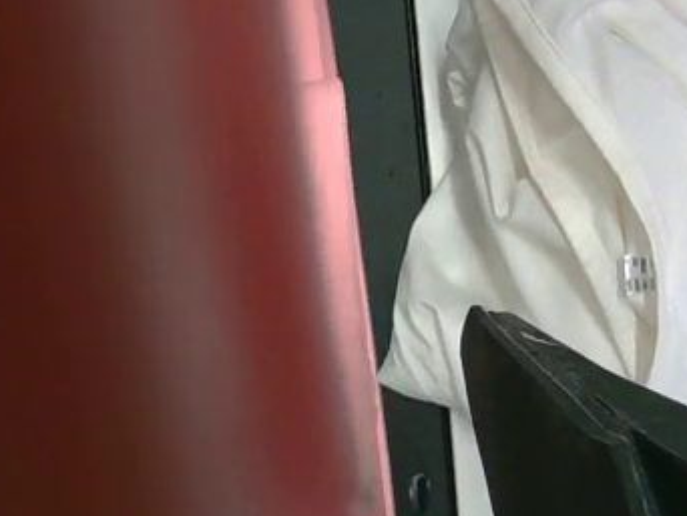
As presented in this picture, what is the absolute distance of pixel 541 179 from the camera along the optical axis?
336mm

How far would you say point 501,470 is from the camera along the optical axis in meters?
0.13

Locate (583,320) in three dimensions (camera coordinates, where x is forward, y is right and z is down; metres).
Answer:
(0.343, 0.101, 0.026)

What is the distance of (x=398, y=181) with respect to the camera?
418mm

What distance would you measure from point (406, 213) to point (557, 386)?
1.033 feet

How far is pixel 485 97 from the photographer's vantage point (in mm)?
349

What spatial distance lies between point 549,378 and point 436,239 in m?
0.29

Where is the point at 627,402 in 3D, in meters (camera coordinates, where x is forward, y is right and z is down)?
(0.097, 0.034, 0.017)

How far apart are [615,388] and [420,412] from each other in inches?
12.33

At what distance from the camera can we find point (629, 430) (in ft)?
0.29

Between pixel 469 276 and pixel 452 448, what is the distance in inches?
3.50

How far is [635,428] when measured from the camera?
8.9cm

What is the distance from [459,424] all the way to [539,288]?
3.67 inches

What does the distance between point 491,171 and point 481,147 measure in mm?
11

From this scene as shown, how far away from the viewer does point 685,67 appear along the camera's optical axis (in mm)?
305

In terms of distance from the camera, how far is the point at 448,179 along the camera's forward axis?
0.41m

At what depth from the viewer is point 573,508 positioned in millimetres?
98

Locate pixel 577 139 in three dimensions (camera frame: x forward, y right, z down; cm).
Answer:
(32.9, 9.6, -4.9)
